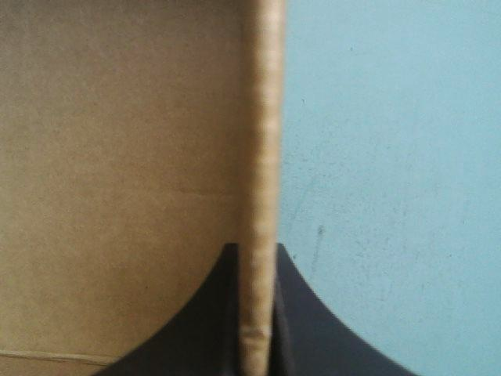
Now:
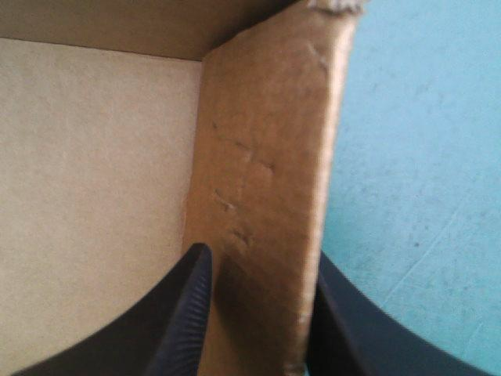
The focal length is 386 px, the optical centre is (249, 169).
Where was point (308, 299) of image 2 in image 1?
moved
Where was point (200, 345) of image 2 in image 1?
on the gripper
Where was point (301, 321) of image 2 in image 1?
moved
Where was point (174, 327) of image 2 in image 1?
on the gripper
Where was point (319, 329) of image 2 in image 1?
on the gripper
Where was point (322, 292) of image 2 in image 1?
on the gripper
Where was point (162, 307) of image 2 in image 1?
on the gripper
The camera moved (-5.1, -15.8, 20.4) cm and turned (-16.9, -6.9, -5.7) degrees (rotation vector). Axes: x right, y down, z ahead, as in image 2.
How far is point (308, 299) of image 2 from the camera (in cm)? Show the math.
In image 1: it moved, so can't triangulate
Depth by eye: about 9.1 cm
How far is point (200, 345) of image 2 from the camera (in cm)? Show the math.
In image 1: it moves with the camera, so can't triangulate
Depth by eye: about 10.4 cm
